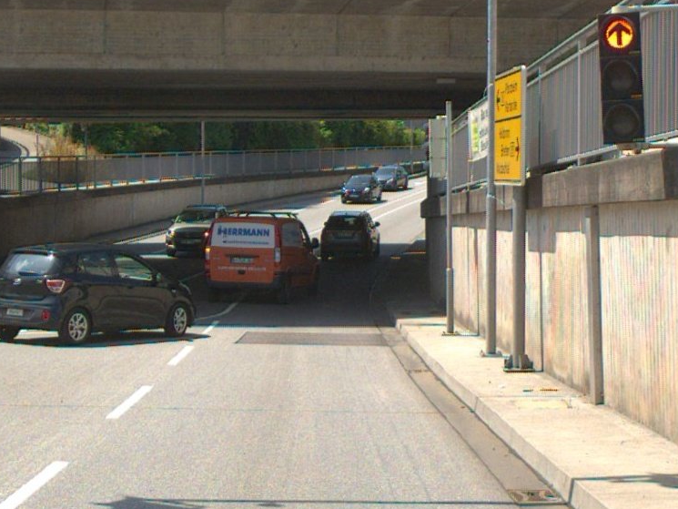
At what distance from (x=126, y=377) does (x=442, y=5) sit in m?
15.7

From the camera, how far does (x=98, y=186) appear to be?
62.7m

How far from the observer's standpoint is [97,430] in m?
12.6

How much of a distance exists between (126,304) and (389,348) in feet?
13.9

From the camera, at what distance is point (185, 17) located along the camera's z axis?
31.4 metres

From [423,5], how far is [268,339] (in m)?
9.90

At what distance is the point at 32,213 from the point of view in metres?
52.7

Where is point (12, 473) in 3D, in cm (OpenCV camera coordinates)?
(-224, 143, 1006)

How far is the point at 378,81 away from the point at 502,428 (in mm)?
23933

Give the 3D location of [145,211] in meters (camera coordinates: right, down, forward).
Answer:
(-8.86, -1.87, 67.15)

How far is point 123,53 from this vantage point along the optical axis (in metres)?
31.2

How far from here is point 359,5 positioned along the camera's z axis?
30.9 metres

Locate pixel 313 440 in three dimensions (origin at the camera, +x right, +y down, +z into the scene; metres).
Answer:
(-0.21, 1.47, 12.21)

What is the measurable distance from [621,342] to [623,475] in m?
3.70

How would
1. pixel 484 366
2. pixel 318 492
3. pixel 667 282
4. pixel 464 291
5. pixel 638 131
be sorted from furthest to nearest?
pixel 464 291
pixel 484 366
pixel 667 282
pixel 638 131
pixel 318 492

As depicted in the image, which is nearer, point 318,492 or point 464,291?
point 318,492

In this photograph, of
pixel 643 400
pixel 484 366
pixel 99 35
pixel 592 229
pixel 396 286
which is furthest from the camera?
pixel 396 286

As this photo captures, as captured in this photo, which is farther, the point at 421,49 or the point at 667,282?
the point at 421,49

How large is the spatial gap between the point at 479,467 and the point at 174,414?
398cm

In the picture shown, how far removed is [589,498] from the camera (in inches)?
355

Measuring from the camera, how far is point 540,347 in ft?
57.9

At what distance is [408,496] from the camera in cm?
952

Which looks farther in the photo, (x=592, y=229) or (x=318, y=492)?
(x=592, y=229)
